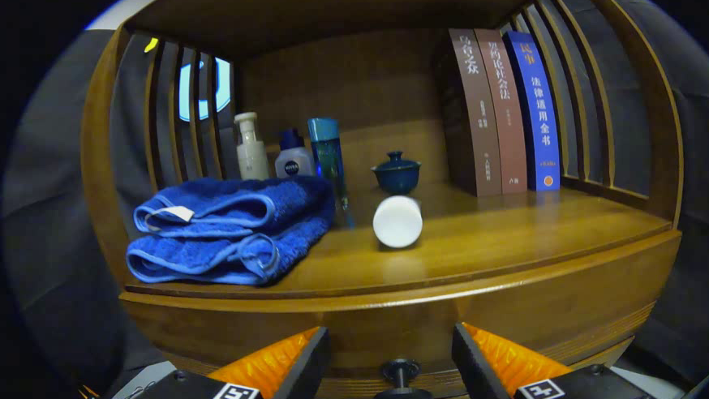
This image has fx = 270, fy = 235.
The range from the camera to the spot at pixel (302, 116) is 18.9 in.
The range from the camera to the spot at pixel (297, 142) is 15.4 in.
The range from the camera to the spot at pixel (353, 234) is 9.7 in.
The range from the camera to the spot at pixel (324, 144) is 13.6 in.
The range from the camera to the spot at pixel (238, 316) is 5.6 in.
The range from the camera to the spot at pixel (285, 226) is 8.2 in.
